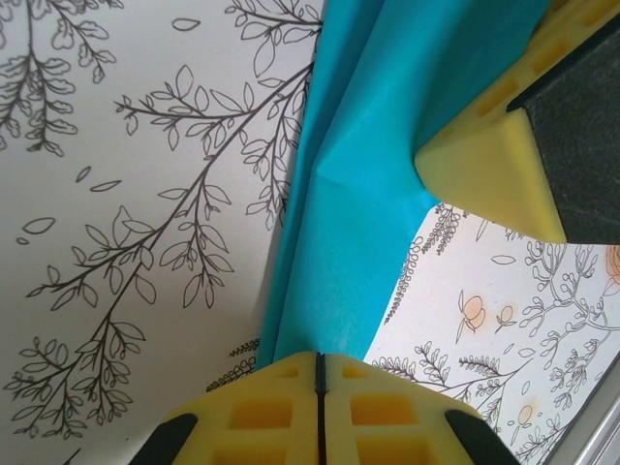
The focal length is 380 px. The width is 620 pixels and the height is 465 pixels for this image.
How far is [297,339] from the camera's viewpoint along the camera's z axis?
9.8cm

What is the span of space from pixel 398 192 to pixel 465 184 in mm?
19

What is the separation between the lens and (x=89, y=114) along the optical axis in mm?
74

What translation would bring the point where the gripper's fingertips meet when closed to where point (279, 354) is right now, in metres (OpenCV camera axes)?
(-0.011, -0.003, 0.005)

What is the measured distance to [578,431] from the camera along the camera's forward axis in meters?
0.194

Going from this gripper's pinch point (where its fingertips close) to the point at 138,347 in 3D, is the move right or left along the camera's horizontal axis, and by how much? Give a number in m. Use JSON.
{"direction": "left", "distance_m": 0.042}

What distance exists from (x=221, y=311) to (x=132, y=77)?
5.6 cm

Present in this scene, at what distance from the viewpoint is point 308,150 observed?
95mm

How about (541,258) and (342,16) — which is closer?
(342,16)

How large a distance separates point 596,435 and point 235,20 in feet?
0.856

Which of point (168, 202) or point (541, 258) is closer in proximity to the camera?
point (168, 202)

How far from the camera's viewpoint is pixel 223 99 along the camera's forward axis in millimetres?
85

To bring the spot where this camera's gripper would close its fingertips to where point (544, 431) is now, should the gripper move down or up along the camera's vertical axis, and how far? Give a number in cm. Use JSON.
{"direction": "down", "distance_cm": 5.9}

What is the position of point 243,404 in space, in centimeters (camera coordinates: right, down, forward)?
(-1.3, 3.1, 6.9)

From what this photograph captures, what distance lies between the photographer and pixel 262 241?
9.5 cm

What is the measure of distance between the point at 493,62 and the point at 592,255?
0.377ft

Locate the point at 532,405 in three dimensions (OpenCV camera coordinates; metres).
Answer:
(0.098, 0.077, 0.167)

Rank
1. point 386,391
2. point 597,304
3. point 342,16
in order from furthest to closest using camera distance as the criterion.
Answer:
point 597,304 → point 342,16 → point 386,391

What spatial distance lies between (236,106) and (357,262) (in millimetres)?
51

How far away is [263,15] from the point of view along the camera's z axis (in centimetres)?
8.6

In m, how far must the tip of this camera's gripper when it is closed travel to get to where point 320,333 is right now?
0.010

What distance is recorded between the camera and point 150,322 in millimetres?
86

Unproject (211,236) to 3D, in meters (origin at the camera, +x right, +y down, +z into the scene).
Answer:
(-0.024, 0.001, 0.089)

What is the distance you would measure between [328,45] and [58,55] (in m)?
0.058

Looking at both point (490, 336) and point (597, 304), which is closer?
point (490, 336)

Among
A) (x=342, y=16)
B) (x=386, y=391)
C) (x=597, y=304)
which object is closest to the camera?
(x=386, y=391)

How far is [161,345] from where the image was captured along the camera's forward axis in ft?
0.287
